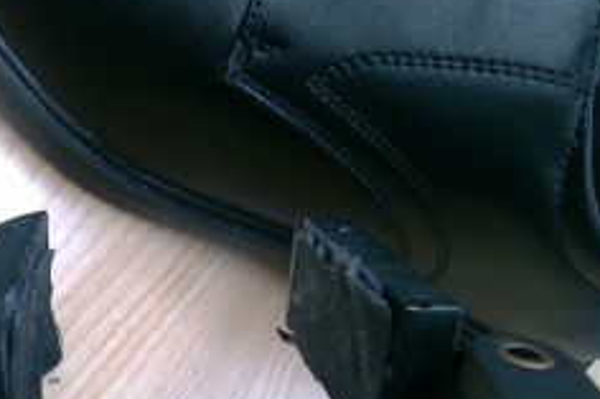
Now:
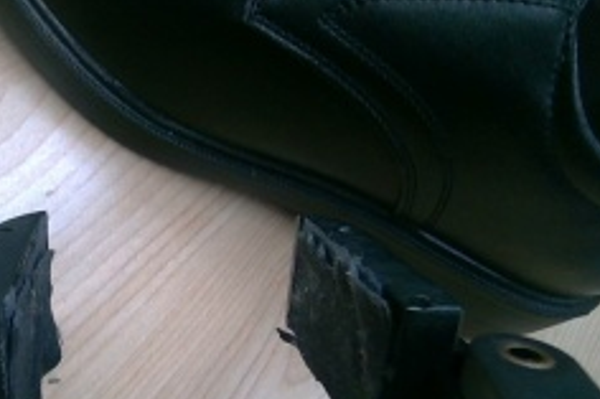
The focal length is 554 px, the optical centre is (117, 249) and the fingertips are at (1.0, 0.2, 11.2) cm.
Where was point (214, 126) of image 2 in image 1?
[197, 182]
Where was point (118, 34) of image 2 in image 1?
[89, 84]
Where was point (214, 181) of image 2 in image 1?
[197, 236]
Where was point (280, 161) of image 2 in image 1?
[268, 219]
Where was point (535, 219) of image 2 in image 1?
[535, 297]
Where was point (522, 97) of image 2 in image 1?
[529, 181]
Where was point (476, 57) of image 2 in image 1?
[482, 134]
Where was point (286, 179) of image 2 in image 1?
[273, 237]
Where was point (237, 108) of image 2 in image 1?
[221, 166]
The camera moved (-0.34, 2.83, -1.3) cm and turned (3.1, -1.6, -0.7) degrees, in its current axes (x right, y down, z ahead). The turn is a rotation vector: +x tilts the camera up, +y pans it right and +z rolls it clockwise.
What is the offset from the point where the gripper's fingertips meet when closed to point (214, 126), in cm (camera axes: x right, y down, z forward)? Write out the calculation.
In image 1: (197, 182)
Lens distortion: small
With the camera's turn undone = (197, 182) rotated by (-3.1, 1.6, 0.7) degrees = (213, 213)
Shift in y = 213 - 126 = 87 px
Pixels from centre = 213 - 249 = -36 px
Depth = (focal length · move down - pixels from centre · move ahead) / shift = (554 · 2.83 - (-36) · (-1.3)) / 87 = (1567.82 - 46.8) / 87 = 1521.02 / 87 = 17.5 cm
Right of the camera = (x - centre x) · depth / focal length = (214 - 117) · 17.5 / 554 = 3.1 cm
Down from the camera = (y - centre y) · depth / focal length = (126 - 249) · 17.5 / 554 = -3.9 cm
From the fingertips = (right, down, depth) - fingertips = (3.1, -3.9, 17.5) - (1.0, 0.2, 11.2) = (2.1, -4.1, 6.3) cm
If I closed now, would that point be between the fingertips? no
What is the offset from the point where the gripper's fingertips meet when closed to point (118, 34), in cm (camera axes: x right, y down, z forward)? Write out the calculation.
In image 1: (89, 84)
Lens distortion: small
With the camera's turn undone = (89, 84) rotated by (-3.1, 1.6, 0.7) degrees = (107, 116)
Shift in y = 116 - 34 = 82 px
Pixels from centre = 116 - 249 = -133 px
Depth = (focal length · move down - pixels from centre · move ahead) / shift = (554 · 2.83 - (-133) · (-1.3)) / 82 = (1567.82 - 172.9) / 82 = 1394.92 / 82 = 17.0 cm
Right of the camera = (x - centre x) · depth / focal length = (118 - 117) · 17.0 / 554 = 0.0 cm
Down from the camera = (y - centre y) · depth / focal length = (34 - 249) · 17.0 / 554 = -6.6 cm
From the fingertips = (right, down, depth) - fingertips = (0.0, -6.6, 17.0) - (1.0, 0.2, 11.2) = (-1.0, -6.8, 5.8) cm
If I closed now, would that point be between the fingertips? no
